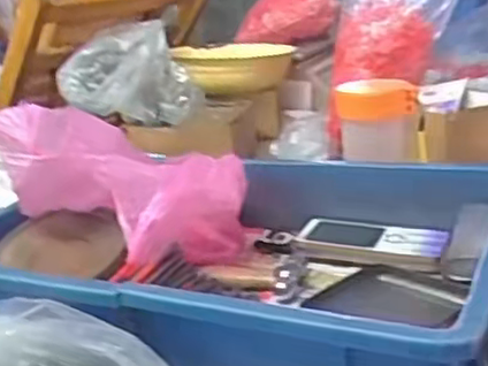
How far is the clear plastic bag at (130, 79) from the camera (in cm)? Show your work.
Opposite edges: (56, 85), (198, 86)
Actual span ≈ 18.7 cm
Span in pixels = sqrt((198 - 56)^2 + (86 - 85)^2) = 142 px
Focal length ≈ 750 px
Depth = focal length * actual span / span in pixels = 750 * 18.7 / 142 = 98.8 cm
